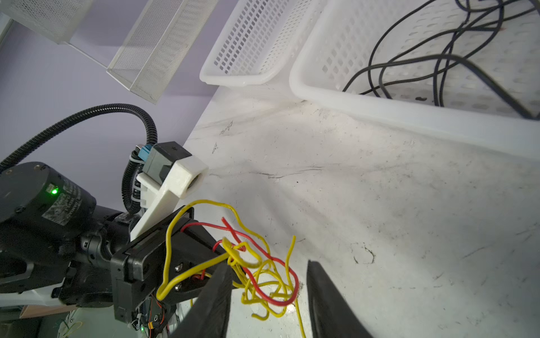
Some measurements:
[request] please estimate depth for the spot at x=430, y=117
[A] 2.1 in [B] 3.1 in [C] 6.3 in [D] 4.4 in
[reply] D
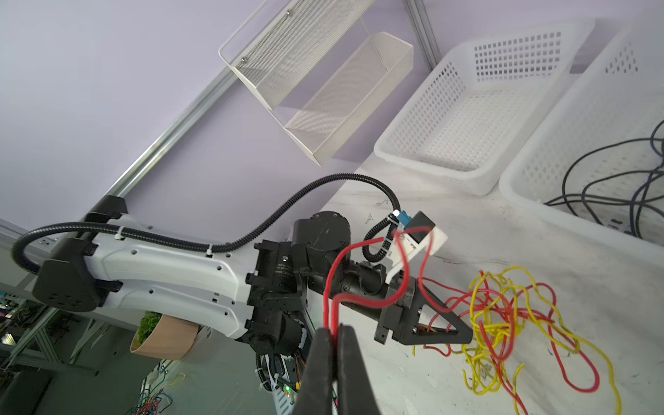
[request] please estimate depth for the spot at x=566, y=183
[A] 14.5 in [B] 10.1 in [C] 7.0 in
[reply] A
